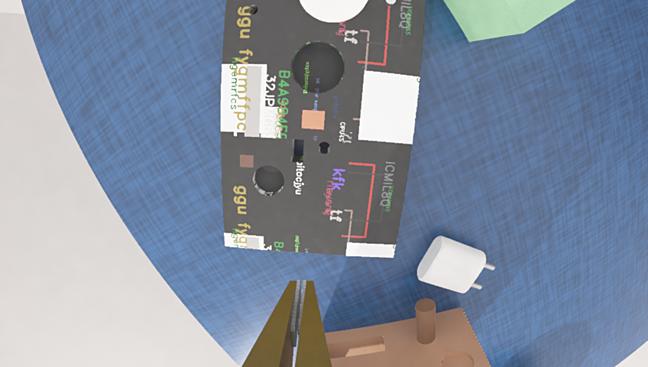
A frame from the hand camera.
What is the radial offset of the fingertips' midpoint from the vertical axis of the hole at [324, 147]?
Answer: about 37 mm
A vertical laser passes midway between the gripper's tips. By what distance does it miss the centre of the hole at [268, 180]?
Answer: about 30 mm
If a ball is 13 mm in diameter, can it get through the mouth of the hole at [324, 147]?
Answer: nope
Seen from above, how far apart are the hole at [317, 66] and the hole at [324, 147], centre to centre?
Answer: about 47 mm
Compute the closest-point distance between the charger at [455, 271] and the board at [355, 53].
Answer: about 28 mm
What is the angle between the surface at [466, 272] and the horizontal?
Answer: about 0 deg
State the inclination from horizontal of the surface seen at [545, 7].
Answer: about 0 deg
